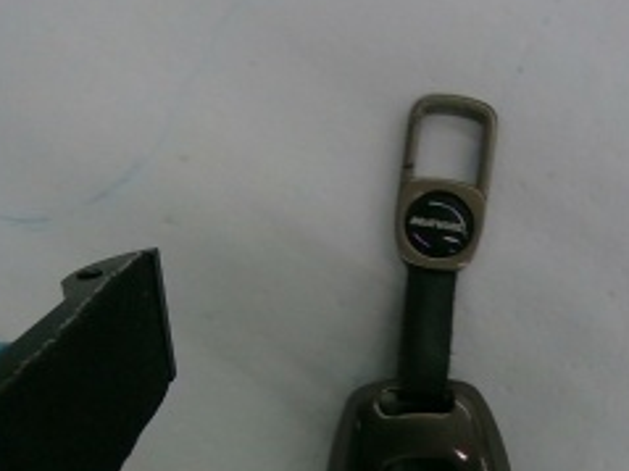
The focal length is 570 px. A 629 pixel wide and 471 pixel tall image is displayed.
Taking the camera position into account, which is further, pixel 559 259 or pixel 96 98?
pixel 96 98

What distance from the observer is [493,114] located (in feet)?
0.440

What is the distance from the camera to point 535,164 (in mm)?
136

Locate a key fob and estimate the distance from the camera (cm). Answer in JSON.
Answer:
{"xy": [425, 456], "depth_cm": 11.3}

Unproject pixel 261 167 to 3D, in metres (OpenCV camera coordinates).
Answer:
(-0.013, -0.017, 0.145)

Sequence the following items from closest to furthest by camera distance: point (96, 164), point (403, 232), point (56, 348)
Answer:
point (56, 348), point (403, 232), point (96, 164)

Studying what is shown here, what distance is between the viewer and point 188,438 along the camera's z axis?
138mm

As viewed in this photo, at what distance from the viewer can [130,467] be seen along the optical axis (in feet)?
0.453

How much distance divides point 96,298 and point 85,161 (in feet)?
0.263

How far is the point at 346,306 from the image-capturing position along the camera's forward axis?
5.40 inches

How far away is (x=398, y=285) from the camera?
13.6 centimetres

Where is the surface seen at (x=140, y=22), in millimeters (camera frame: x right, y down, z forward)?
(-44, -55, 154)

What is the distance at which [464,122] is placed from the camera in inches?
5.49

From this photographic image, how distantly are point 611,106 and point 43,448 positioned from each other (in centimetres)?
13.7

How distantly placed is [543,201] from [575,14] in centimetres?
5.0

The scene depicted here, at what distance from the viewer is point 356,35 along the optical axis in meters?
0.147

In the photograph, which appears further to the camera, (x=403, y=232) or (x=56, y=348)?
(x=403, y=232)

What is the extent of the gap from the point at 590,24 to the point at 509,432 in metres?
0.104
